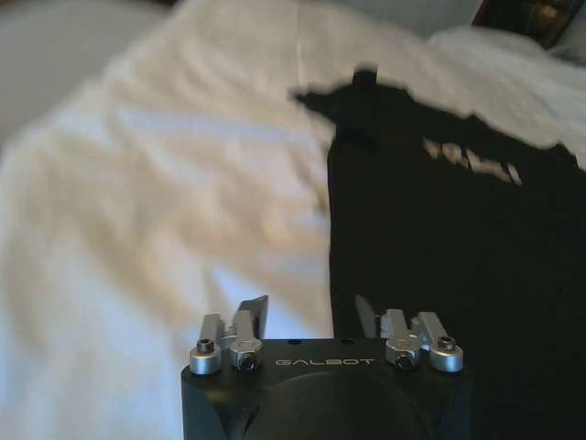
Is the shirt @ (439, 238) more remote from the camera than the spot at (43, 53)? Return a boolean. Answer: false
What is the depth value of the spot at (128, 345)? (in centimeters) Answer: Approximately 22.9 centimeters.
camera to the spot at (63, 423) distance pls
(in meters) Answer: About 0.196 meters.
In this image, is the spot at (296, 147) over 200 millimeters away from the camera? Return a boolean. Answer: true
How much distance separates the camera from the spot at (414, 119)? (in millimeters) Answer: About 656 millimeters.
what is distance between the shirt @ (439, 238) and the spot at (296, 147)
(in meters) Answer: Estimated: 0.196 meters.
